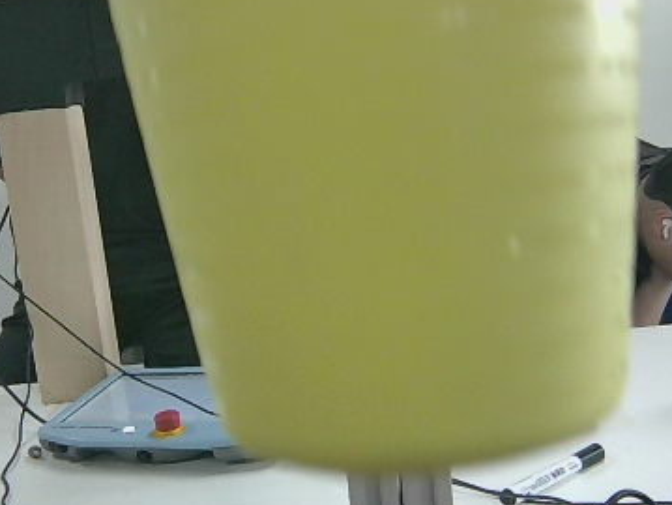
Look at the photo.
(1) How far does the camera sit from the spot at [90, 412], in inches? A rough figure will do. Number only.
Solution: 42
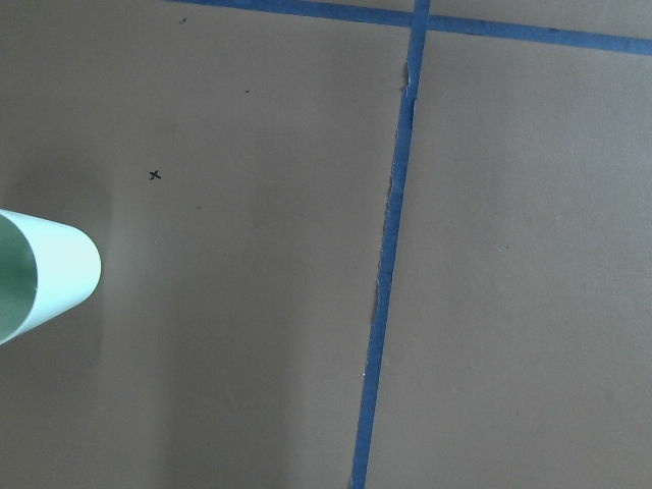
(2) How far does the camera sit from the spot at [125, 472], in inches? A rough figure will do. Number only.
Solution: 13
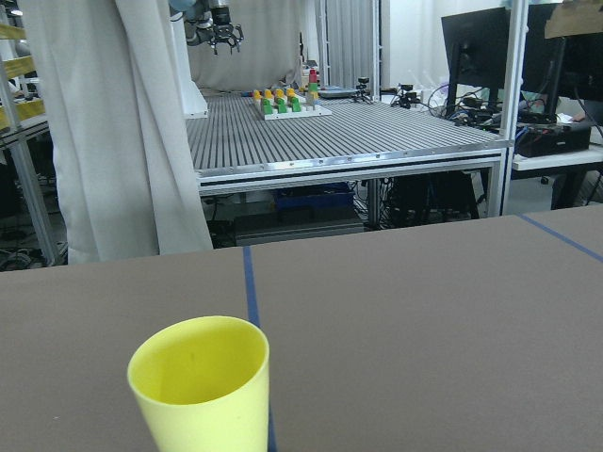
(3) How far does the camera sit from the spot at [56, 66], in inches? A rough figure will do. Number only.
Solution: 37
